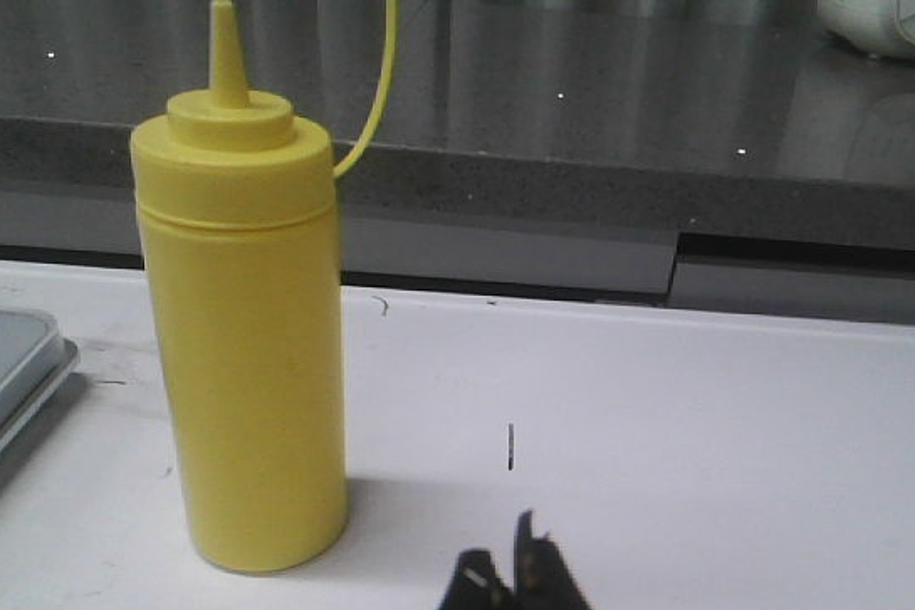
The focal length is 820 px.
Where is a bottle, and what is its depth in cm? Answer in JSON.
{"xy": [245, 345], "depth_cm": 26.7}
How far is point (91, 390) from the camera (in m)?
0.420
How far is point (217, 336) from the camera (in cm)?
26.5
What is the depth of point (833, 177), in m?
0.505
